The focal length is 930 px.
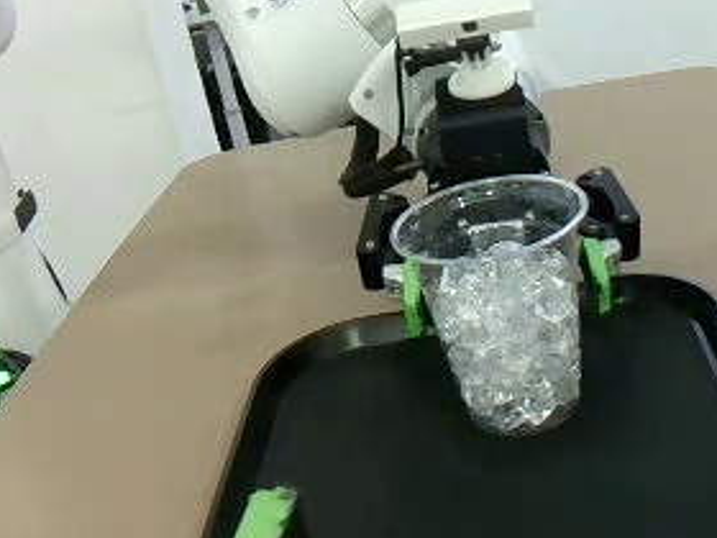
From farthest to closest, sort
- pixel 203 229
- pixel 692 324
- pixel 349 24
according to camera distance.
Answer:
1. pixel 203 229
2. pixel 349 24
3. pixel 692 324

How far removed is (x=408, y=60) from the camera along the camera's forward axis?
0.521 m

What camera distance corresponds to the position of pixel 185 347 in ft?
1.993

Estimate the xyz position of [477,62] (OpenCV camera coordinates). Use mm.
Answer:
(65, -115, 508)

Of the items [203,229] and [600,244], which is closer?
[600,244]

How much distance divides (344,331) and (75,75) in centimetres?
162.3

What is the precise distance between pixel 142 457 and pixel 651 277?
29.7 cm

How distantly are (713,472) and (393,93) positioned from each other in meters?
0.300

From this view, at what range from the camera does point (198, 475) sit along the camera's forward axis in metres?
0.468

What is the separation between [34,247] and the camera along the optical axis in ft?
3.051

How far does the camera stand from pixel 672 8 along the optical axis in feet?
7.660

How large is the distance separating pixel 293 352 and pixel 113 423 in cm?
11.6

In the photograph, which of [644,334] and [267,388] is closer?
[644,334]

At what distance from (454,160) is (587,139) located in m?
0.290

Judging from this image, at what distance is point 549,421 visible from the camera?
0.425 metres

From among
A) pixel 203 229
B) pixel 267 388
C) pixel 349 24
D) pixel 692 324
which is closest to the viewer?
pixel 692 324

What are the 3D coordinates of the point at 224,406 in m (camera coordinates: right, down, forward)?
(-0.078, 0.078, 0.528)

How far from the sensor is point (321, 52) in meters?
0.638

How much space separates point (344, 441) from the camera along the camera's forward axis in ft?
1.510

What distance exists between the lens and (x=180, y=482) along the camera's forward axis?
0.467 m

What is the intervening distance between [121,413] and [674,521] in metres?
0.335

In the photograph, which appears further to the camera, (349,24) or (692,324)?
(349,24)

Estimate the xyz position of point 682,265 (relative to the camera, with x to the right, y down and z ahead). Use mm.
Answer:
(189, -1, 526)
